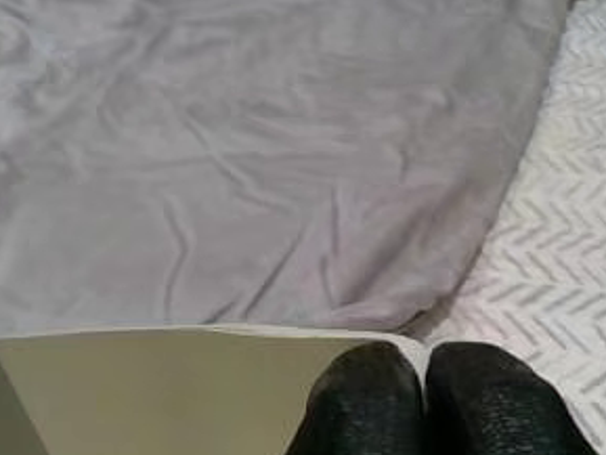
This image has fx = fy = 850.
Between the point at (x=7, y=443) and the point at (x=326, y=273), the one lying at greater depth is the point at (x=326, y=273).
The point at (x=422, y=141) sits 64.1 centimeters from the camera.
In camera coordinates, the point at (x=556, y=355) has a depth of 47.2 centimeters.
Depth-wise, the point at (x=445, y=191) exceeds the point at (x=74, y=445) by 39.1 centimeters.
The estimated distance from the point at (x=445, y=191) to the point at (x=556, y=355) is 15.4 centimeters.
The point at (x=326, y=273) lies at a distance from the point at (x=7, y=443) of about 31.4 centimeters.
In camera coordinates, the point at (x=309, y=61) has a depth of 76.5 centimeters.
